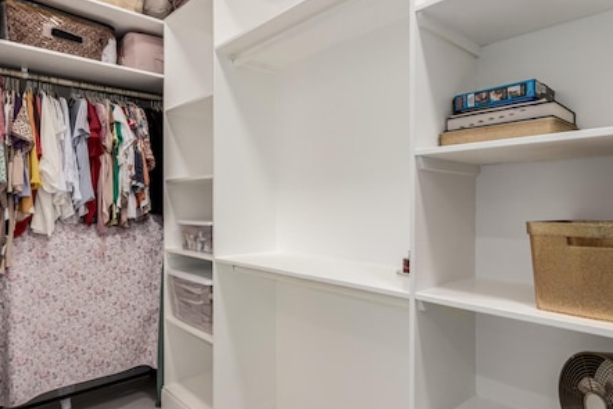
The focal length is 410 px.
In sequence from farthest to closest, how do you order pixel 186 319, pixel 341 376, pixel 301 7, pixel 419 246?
pixel 186 319 > pixel 341 376 > pixel 301 7 > pixel 419 246

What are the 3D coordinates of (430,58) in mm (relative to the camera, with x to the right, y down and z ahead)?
(354, -415, 1181)

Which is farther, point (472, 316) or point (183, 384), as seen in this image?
point (183, 384)

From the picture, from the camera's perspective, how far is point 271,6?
2.02 meters

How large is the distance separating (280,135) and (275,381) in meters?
1.32

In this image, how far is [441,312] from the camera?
1.23m

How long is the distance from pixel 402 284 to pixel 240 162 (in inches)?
42.1

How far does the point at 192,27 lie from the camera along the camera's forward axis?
2.31 metres

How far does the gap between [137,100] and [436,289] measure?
6.92ft

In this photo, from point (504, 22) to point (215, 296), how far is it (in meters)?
1.59

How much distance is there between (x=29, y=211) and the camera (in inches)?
77.4

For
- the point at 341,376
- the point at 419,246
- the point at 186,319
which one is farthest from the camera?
the point at 186,319

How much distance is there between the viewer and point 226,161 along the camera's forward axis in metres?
1.99

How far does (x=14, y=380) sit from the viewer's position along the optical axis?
1941mm

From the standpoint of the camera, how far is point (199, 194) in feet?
8.15

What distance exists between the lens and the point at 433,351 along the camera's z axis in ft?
3.93

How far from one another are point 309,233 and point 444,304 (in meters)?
0.99

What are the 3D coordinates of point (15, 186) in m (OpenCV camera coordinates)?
(-1.33, -0.08, 1.90)

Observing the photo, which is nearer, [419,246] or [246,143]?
[419,246]

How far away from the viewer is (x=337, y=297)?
189cm

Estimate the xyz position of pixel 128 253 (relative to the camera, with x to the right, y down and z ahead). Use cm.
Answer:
(-99, 27, 232)

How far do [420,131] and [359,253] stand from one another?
0.76 metres

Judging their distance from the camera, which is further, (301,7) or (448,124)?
(301,7)
